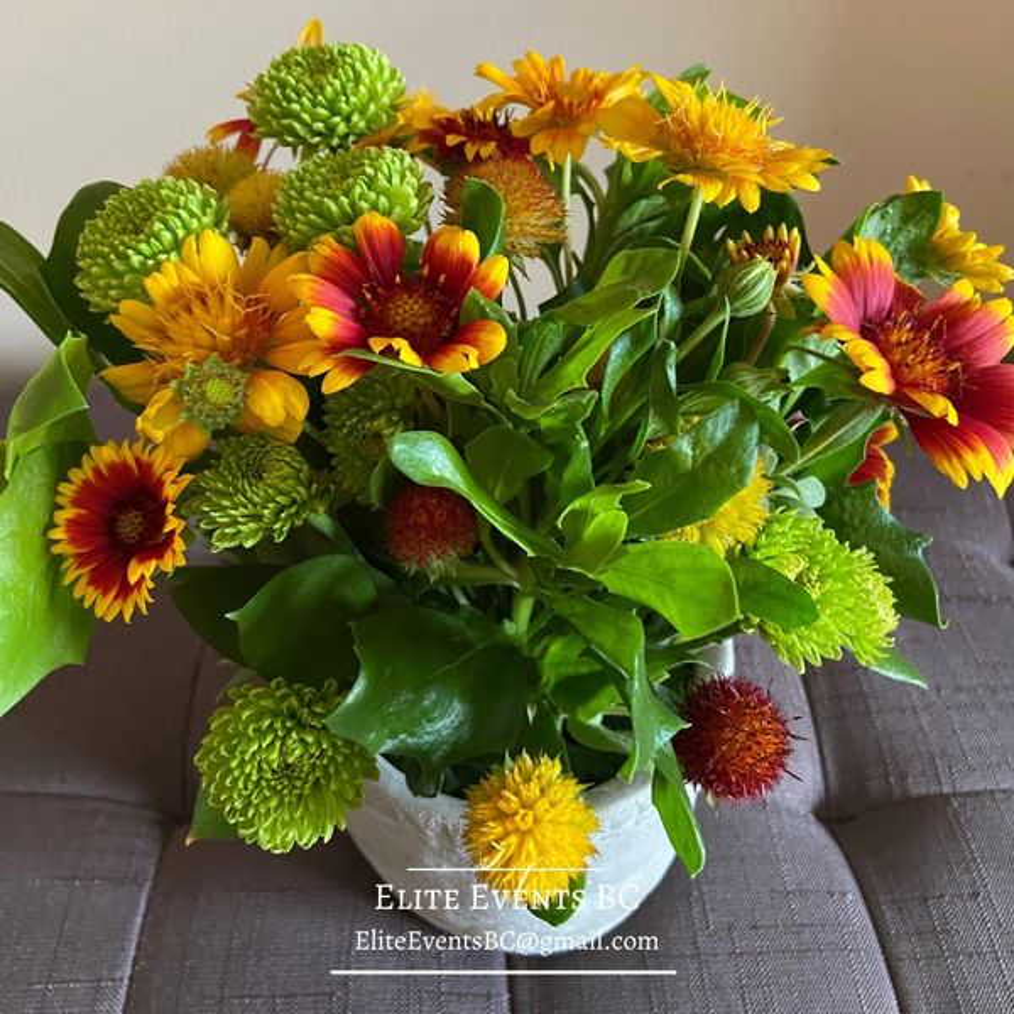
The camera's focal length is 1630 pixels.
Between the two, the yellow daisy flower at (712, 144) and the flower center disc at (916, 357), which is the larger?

The yellow daisy flower

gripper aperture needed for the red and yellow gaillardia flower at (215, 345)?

Around 6.5 cm

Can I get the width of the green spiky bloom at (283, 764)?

Around 5.4 cm

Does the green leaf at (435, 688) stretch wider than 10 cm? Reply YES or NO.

NO

